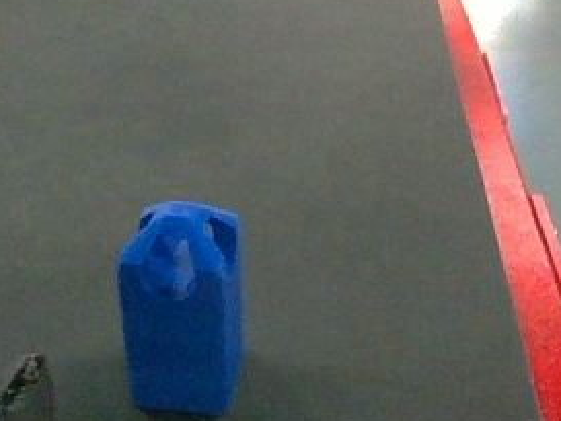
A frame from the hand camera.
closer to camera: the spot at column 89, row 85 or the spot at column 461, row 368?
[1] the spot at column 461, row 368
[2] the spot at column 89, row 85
1
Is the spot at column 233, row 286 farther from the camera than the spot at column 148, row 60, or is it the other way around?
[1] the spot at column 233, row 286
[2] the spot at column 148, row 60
2
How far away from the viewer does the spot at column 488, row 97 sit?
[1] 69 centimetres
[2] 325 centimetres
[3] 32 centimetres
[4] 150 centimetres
1
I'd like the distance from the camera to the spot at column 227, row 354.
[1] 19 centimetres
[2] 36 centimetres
2
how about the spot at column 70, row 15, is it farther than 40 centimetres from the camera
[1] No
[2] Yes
2
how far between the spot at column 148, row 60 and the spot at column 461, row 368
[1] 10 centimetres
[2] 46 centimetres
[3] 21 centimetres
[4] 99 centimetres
2
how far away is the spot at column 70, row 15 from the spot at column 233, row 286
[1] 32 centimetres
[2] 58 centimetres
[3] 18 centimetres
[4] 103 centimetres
2
